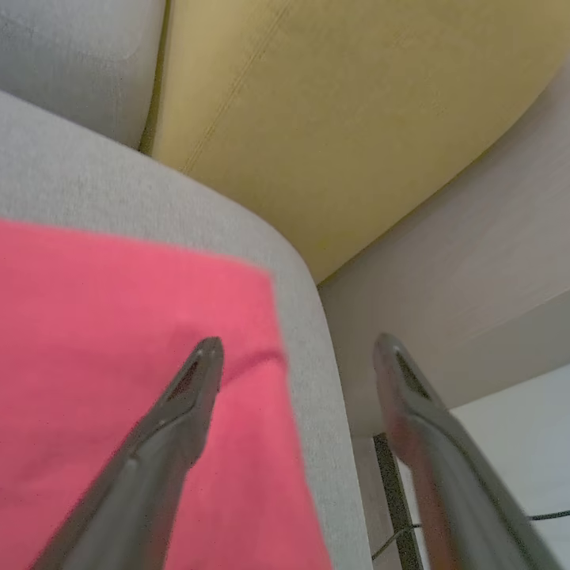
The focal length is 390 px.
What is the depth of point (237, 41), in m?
0.346
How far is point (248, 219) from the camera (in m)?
0.388
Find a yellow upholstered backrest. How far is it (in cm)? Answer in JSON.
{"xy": [335, 100], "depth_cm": 35.8}
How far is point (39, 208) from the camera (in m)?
0.227
